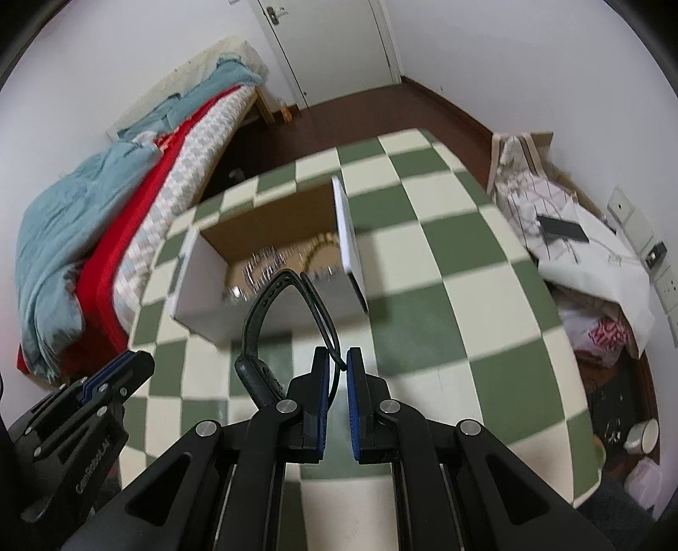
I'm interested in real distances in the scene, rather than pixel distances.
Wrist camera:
Straight-line distance, point <318, 127> to point <408, 165>: 59.1 inches.
In this photo, of point <318, 127> and point <408, 165>, the one closer to the camera is point <408, 165>.
Looking at point <429, 126> and point <328, 479>, the camera sits closer to point <328, 479>.
In camera coordinates, point <125, 244> has a depth of 17.4 inches.
